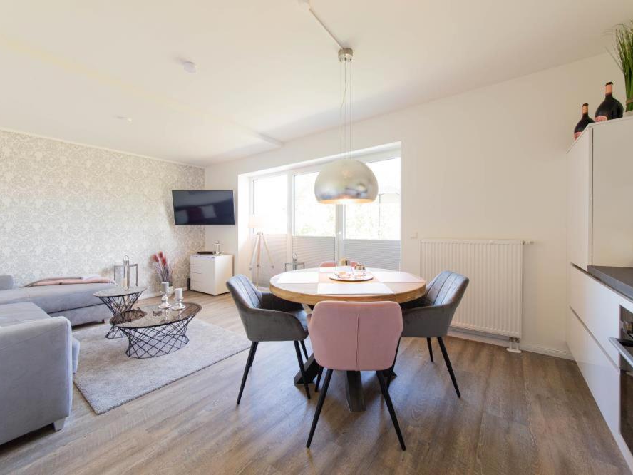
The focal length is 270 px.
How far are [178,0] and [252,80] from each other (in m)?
0.93

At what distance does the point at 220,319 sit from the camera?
3.54 meters

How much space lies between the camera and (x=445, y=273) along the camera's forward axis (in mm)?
2178

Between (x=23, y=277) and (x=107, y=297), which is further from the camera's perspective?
(x=23, y=277)

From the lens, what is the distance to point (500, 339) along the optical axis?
2.62 metres

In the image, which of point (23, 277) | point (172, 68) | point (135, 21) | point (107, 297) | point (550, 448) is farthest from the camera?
point (23, 277)

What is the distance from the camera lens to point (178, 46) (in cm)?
204

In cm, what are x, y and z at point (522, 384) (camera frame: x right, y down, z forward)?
(152, 108, 198)

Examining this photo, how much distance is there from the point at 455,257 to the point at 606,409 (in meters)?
1.51

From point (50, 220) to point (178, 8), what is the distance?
376 centimetres

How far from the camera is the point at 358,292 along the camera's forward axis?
169 centimetres

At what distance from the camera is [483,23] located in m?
1.82

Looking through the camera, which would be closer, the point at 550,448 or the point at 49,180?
the point at 550,448

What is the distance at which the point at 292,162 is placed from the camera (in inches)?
167

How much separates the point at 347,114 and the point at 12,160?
4347 millimetres

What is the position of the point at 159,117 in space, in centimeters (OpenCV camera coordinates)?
(-186, -142, 321)

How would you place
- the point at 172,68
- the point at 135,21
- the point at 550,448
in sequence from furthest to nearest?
the point at 172,68 > the point at 135,21 > the point at 550,448

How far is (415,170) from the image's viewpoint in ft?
10.1

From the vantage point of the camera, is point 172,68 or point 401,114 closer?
point 172,68

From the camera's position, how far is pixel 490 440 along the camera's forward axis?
1469mm

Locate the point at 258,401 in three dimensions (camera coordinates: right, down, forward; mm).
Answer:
(-394, 1116, 1834)

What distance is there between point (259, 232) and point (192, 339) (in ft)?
8.24

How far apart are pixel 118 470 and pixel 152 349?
4.74 ft
